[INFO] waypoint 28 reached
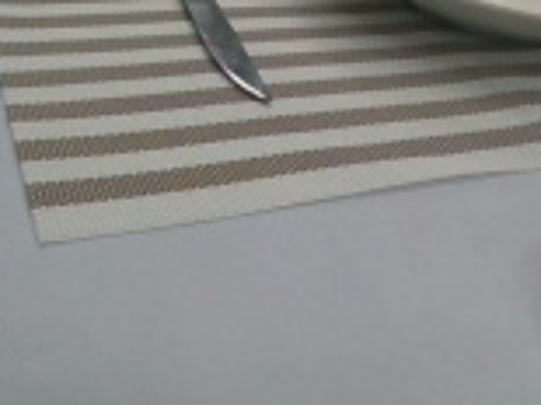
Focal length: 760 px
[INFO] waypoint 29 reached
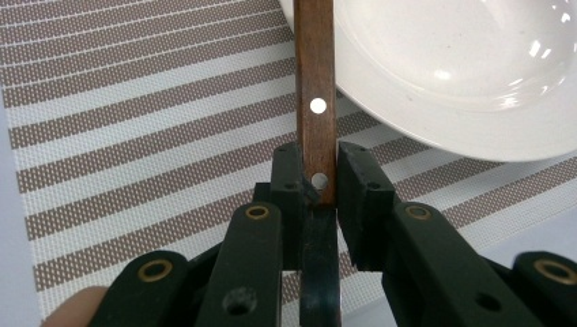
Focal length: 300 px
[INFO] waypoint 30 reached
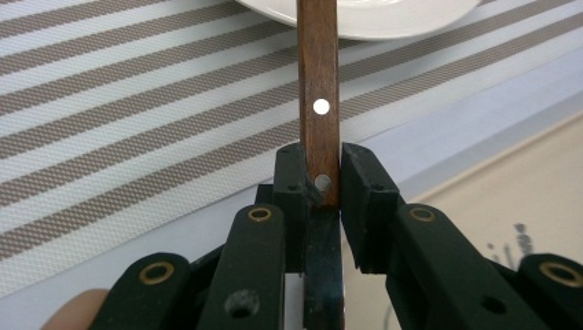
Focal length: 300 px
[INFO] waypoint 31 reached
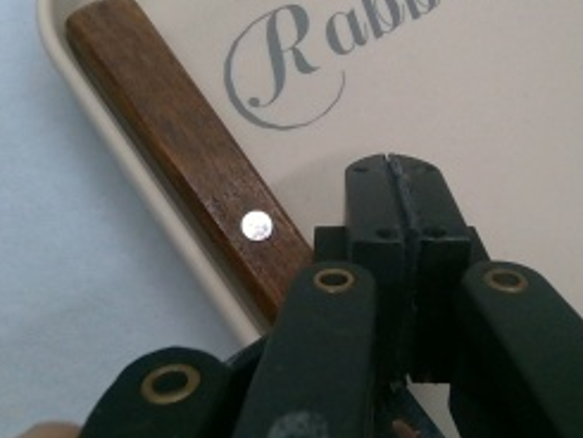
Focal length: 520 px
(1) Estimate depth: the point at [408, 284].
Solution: ~3.1 inches.
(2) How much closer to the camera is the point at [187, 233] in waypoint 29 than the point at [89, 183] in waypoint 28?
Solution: 3.3 inches.
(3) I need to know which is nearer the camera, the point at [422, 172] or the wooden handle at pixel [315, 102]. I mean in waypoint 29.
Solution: The wooden handle at pixel [315, 102].
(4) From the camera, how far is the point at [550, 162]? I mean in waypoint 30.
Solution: ~7.1 inches.
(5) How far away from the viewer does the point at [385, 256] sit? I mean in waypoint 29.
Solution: ~3.0 inches.
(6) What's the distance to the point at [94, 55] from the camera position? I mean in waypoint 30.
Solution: ~6.4 inches.
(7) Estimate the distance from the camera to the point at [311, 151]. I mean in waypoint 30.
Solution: ~3.8 inches.
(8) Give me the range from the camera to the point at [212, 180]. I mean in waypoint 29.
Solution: ~5.9 inches.
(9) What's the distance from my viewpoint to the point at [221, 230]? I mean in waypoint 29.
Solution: ~5.6 inches.
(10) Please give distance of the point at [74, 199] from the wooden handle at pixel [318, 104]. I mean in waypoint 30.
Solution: ~4.8 inches.
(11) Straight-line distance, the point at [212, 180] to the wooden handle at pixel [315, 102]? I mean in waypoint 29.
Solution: ~3.0 inches.
